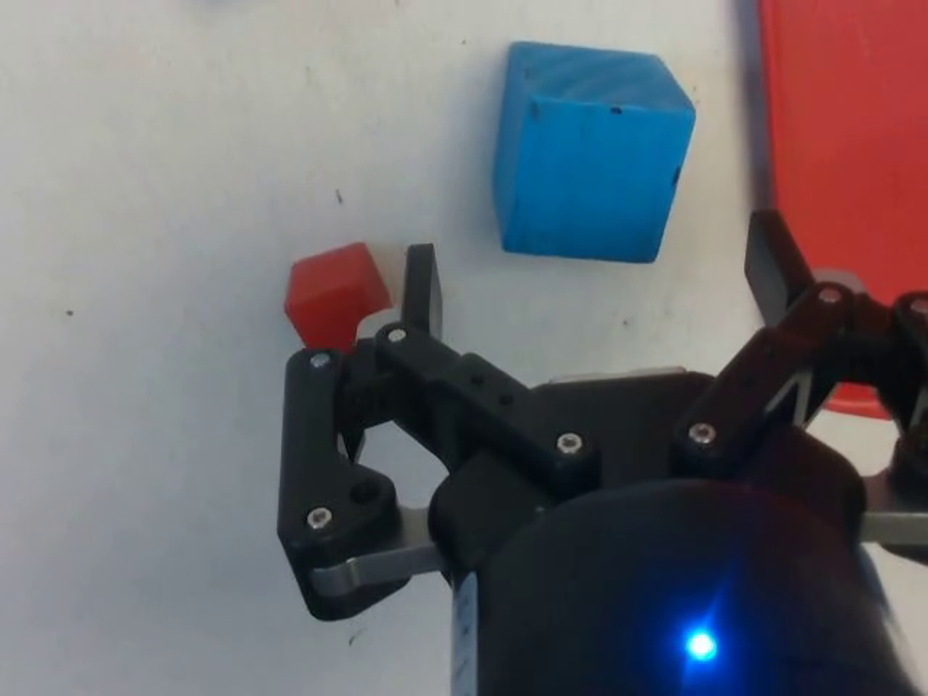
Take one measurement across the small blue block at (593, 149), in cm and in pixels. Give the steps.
Physical span ~ 6.6 cm
Endpoints: (582, 257), (604, 51)
Apparent span = sqrt((604 - 582)**2 + (257 - 51)**2) = 207 px
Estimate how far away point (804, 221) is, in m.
0.326
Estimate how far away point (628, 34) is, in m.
0.285
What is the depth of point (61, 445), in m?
0.376
